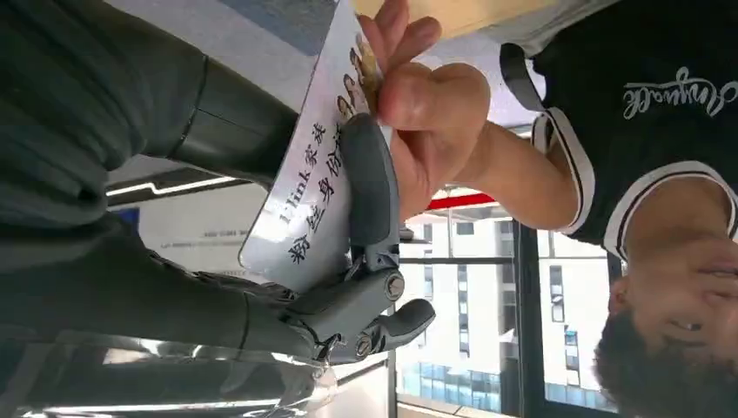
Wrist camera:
Tell me if the spot at pixel (250, 209) is nearer to the camera than 7 meters. Yes or no? yes
Which is closer to where the photo was taken from, the spot at pixel (130, 213) or the spot at pixel (317, 37)? Reply in plain English. The spot at pixel (317, 37) is nearer the lens.
Tell me the distance between the spot at pixel (250, 209) and the spot at pixel (130, 213). [metres] Reply in plain English. 2.28 meters or so.
